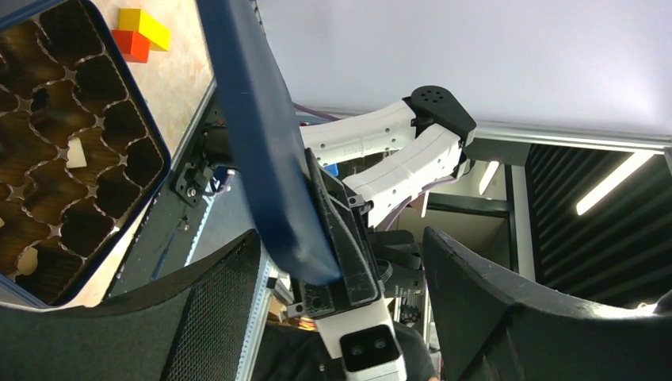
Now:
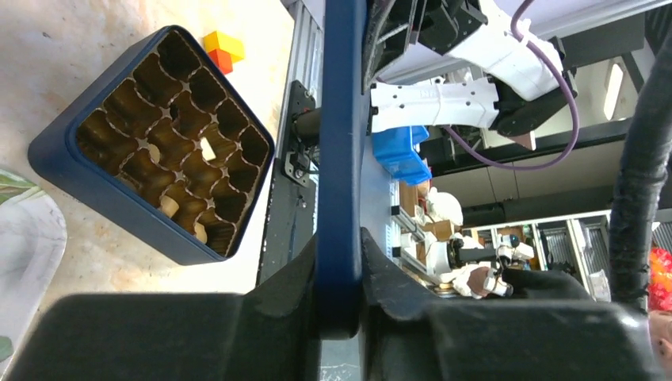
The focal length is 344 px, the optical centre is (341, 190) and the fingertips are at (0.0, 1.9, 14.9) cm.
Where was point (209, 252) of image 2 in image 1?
[24, 294]
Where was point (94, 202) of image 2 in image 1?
out of view
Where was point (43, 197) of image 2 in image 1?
out of view
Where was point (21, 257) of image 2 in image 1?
out of view
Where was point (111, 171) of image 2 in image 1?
out of view
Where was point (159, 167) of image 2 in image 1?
out of view
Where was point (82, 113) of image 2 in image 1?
out of view
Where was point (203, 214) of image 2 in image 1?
[40, 241]
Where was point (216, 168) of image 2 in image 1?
[81, 184]
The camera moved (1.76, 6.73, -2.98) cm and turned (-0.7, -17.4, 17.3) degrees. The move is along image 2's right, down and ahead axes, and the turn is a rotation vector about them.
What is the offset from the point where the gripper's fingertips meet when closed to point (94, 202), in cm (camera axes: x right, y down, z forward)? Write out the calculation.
Same point in image 1: out of view, so can't triangulate
Depth by eye ≈ 28.4 cm
Right of the camera ≈ -20.7 cm
Down from the camera ≈ 1.0 cm
Offset = (right, down, depth) - fingertips = (-20.7, 1.0, 28.4) - (0.0, 1.9, 14.9) = (-20.7, -0.9, 13.5) cm
Between the fingers? no
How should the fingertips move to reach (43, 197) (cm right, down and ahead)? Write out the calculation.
Same point in image 1: out of view, so can't triangulate
Depth by eye ≈ 25.1 cm
Right of the camera ≈ -22.1 cm
Down from the camera ≈ 0.5 cm
Offset = (right, down, depth) - fingertips = (-22.1, 0.5, 25.1) - (0.0, 1.9, 14.9) = (-22.1, -1.4, 10.2) cm
Between the fingers? no
